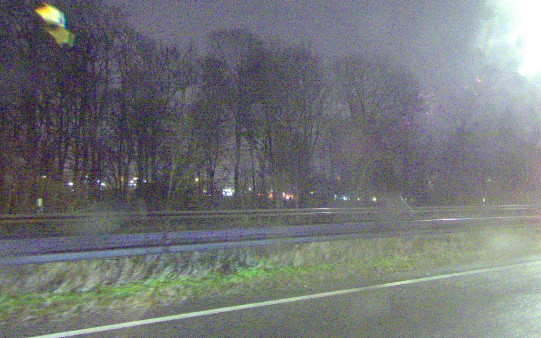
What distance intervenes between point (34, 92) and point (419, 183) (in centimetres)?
4426

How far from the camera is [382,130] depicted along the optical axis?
74.5ft

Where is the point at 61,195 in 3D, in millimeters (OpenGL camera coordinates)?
(-8909, -1108, -17559)

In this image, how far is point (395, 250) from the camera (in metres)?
7.51

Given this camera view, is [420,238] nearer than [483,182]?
Yes

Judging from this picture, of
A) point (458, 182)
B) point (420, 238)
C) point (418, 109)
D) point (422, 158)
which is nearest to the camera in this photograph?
point (420, 238)

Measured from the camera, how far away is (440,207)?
72.4 feet

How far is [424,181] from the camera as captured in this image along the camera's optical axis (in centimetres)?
6228

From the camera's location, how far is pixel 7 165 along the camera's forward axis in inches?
698

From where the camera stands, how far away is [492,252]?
7730 mm

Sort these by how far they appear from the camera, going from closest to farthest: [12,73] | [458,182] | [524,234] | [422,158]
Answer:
[524,234] < [12,73] < [458,182] < [422,158]

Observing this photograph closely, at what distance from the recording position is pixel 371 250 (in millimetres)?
7268

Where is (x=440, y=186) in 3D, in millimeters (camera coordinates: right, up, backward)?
(23889, -2344, -51615)

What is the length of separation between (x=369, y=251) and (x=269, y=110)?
54.0 ft

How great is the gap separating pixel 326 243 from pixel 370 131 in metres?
17.1

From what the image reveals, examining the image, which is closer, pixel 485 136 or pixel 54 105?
pixel 54 105

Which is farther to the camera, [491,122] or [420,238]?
[491,122]

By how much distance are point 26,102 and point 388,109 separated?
2371 cm

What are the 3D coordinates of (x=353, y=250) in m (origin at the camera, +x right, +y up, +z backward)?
(1.58, -1.49, -7.14)

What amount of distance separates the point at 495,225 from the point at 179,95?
18.5m

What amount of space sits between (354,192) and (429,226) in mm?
15854

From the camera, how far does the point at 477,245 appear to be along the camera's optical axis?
338 inches

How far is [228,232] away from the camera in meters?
6.20
